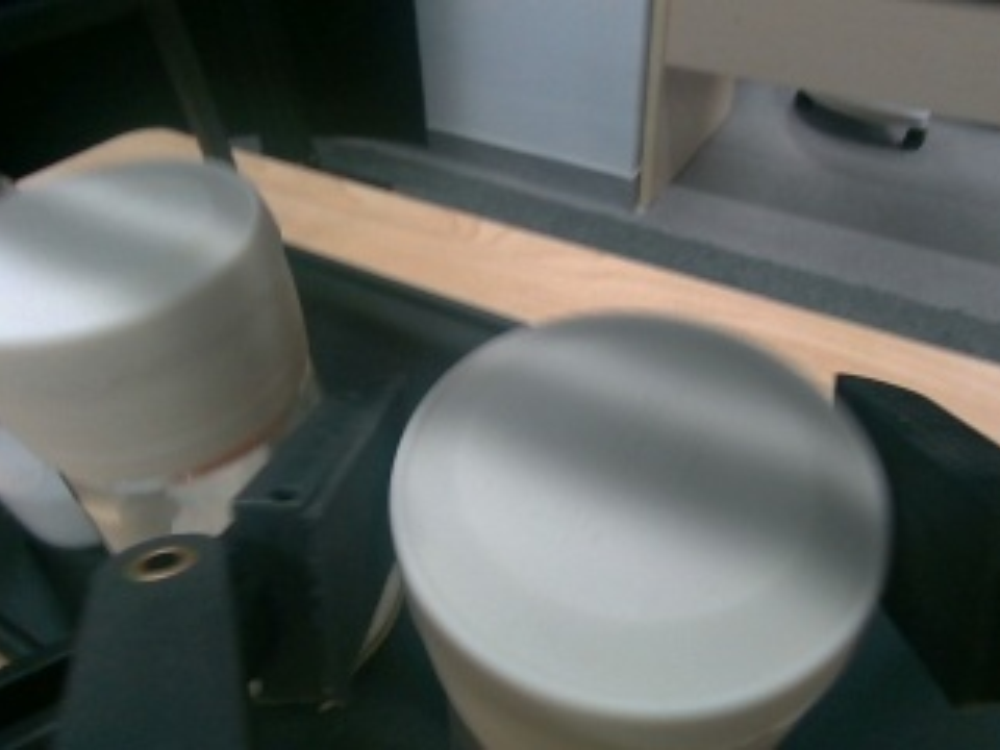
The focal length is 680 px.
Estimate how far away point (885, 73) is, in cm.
128.6
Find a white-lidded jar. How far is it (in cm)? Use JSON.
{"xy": [639, 510], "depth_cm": 6.9}
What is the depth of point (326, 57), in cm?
161.6
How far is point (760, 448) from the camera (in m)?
0.076
